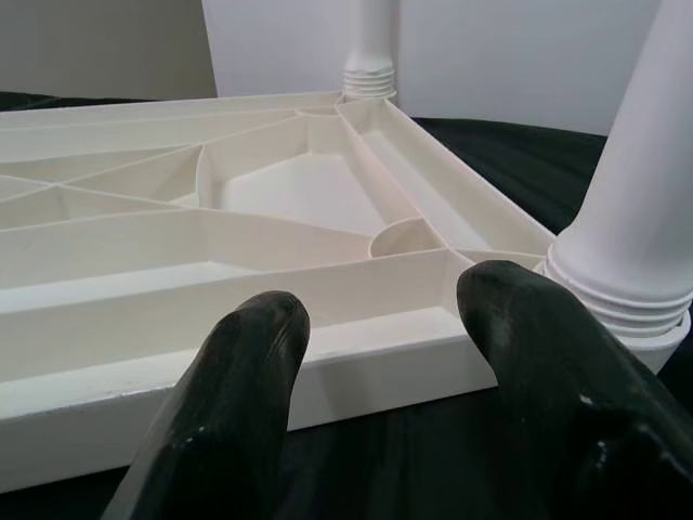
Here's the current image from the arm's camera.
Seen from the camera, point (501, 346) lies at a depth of 7.9 centimeters.
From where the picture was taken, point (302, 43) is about 45.3 centimeters away.
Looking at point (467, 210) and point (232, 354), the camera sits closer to point (232, 354).
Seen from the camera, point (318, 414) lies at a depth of 15.6 centimeters.
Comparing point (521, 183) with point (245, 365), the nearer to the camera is point (245, 365).
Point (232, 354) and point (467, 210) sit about 21.9 centimeters from each other.
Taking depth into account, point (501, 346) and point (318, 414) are 9.4 centimeters apart.
